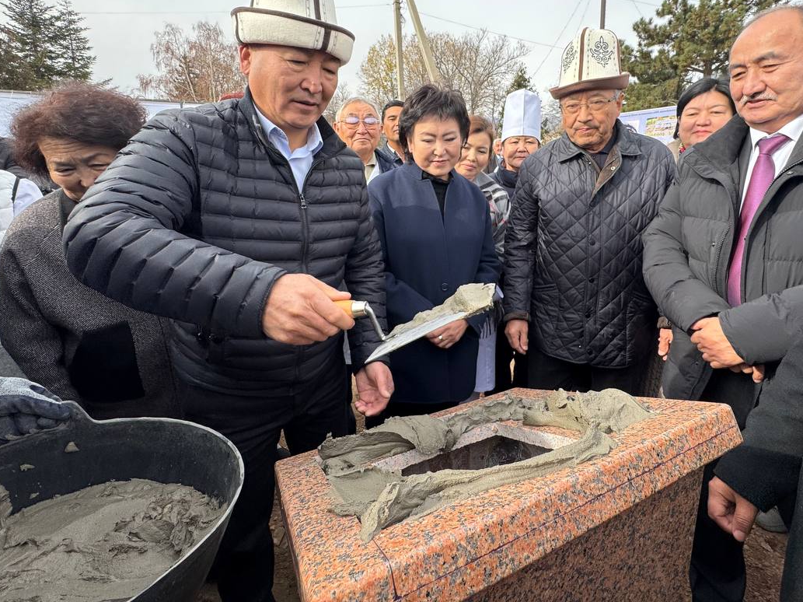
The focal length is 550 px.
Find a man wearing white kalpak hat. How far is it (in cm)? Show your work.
Pixel: (584, 235)
Opposite edges: (575, 390), (599, 32)
Size in pixels = sqrt((599 - 575)**2 + (390 - 32)**2) = 359 px
True size ~ 115.7 cm
Depth = focal length * true size / size in pixels = 550 * 115.7 / 359 = 177.3 cm
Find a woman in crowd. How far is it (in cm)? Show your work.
Pixel: (431, 252)
Opposite edges: (431, 85), (431, 410)
Size in pixels = 410 - 85 = 325 px
True size ~ 99.7 cm
Depth = focal length * true size / size in pixels = 550 * 99.7 / 325 = 168.7 cm
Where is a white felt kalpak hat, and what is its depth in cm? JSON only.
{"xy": [291, 12], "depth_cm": 114.2}
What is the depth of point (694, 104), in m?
2.44
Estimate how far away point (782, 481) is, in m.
0.99
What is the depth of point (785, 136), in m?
1.35
